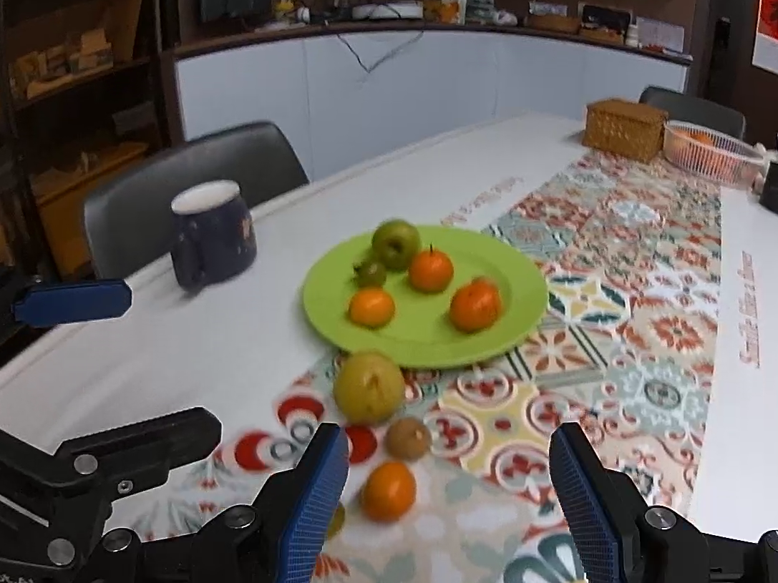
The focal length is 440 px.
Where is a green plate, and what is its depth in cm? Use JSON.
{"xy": [420, 338], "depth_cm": 36.0}
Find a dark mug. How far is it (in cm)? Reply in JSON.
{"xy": [213, 248], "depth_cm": 40.0}
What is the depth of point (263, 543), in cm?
7.2
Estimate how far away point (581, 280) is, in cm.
45.3
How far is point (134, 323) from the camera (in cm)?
36.8
